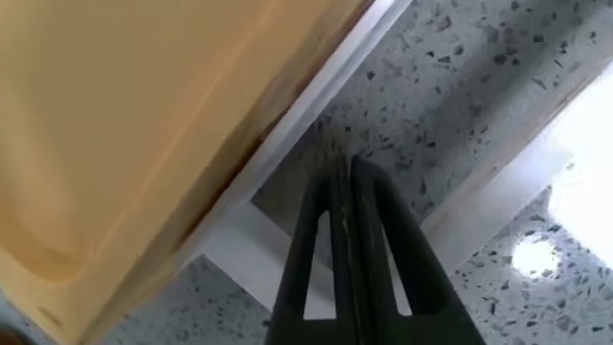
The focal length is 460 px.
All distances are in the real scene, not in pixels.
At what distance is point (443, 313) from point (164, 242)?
0.06 metres

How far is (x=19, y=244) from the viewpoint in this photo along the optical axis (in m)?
0.09

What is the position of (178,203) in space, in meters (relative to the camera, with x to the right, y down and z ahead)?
(-0.023, 0.006, 0.082)

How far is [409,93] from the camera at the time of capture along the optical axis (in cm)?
14.5

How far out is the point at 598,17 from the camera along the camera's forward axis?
12.7 cm

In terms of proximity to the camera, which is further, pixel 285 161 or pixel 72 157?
pixel 285 161

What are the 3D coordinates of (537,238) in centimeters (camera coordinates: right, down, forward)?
(7.4, 2.1, 14.3)

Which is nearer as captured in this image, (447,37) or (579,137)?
(579,137)

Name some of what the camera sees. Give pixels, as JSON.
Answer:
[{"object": "white loop handle", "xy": [488, 166]}]

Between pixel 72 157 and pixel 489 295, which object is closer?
pixel 72 157

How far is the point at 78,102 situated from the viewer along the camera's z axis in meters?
0.09

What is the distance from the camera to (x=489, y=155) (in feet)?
0.46

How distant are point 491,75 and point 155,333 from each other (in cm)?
15.9

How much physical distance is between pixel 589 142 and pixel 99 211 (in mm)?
104

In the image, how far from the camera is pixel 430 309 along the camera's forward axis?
9.1 cm

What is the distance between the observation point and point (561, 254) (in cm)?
14.3

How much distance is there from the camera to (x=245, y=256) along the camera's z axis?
0.393ft

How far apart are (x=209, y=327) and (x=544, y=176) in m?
0.13
